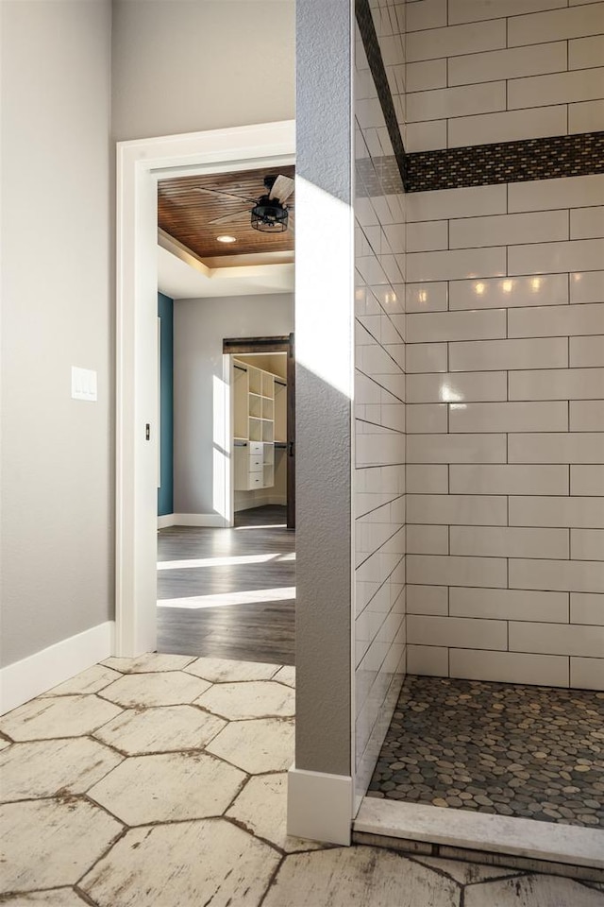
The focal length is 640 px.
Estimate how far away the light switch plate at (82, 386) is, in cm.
245.9
